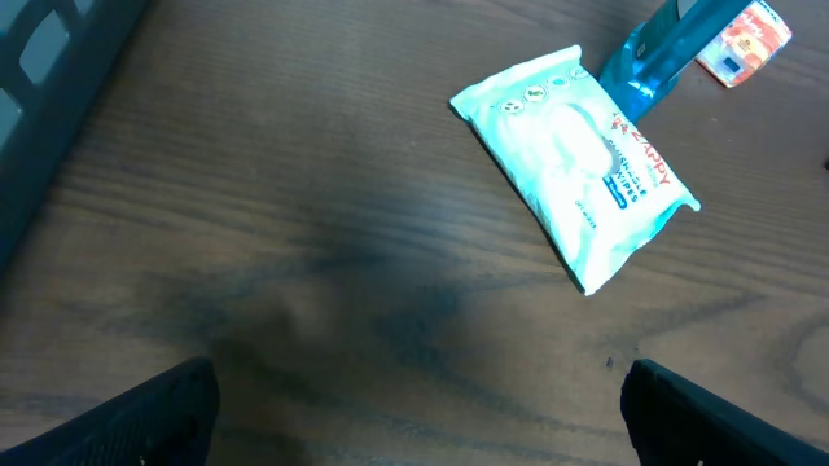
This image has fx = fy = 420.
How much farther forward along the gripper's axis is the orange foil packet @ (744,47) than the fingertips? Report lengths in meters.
About 0.255 m
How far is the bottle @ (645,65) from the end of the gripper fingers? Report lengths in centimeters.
About 23.9 cm
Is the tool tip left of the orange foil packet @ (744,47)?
Yes
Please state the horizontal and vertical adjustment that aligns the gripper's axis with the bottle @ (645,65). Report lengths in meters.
Right: 0.133 m, up: 0.054 m
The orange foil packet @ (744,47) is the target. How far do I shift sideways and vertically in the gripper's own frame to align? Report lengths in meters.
Right: 0.233 m, up: 0.061 m
